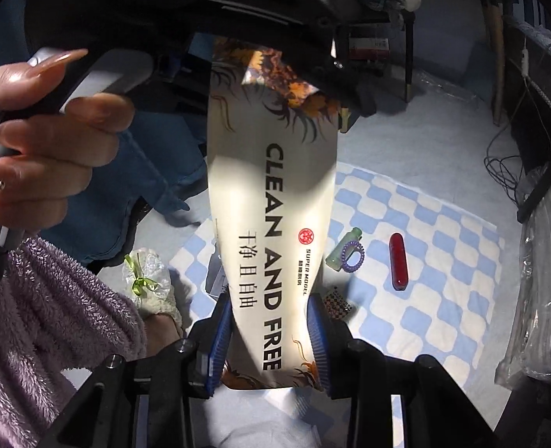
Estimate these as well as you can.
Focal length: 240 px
If you measured straight from the spot at (213, 340) to the spot at (327, 413) with a ruler, what would you get, in inches? 15.1
How far away from the viewer does the spot at (201, 209) sit, in inches? 28.0
How much distance separates the camera from the spot at (453, 365), in inches? 11.4
For the log: distance between the spot at (184, 351) and the spot at (453, 365), in inches? 18.3
So how far away from us is the spot at (184, 351) in this picture, in inches? 2.7
Q: distance between the spot at (195, 190) and the spot at (363, 324), in inches? 25.2
depth of the spot at (363, 324)
[inches] 15.8
Quick one: depth of the spot at (195, 190), in inches? 30.3
